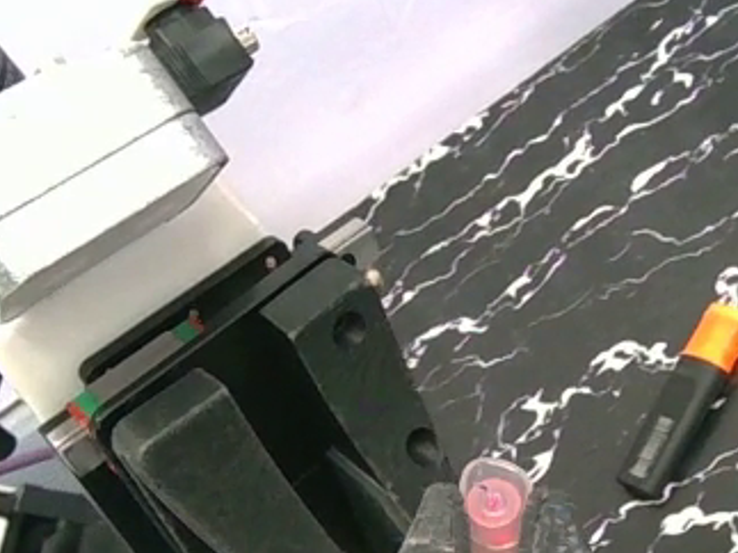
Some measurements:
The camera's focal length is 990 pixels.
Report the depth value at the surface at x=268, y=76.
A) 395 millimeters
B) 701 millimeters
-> B
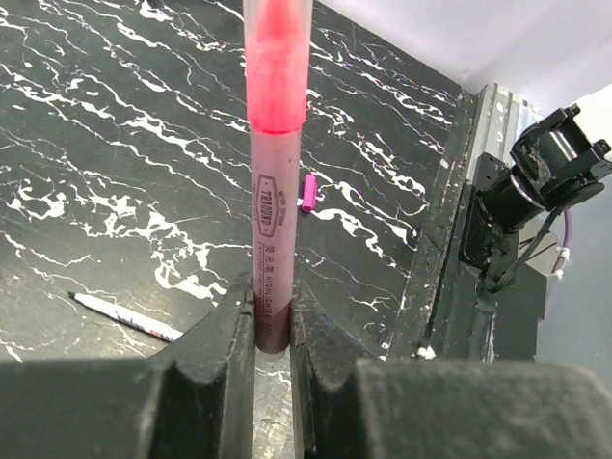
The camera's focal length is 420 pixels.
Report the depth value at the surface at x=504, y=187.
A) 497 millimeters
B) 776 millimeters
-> A
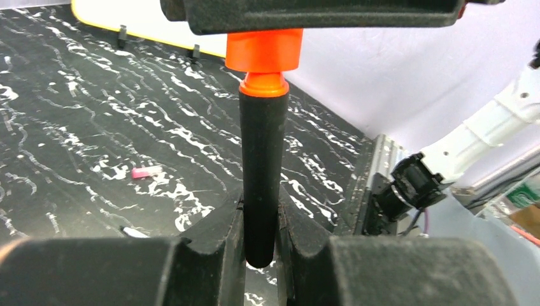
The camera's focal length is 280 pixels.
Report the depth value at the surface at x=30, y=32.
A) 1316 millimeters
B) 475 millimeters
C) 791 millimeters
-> B
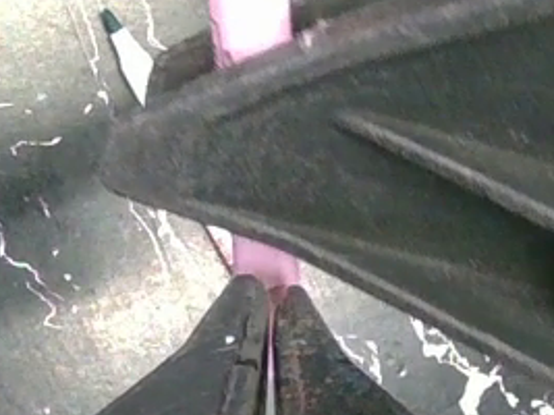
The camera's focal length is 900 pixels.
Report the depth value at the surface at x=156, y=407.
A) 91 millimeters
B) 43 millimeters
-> A
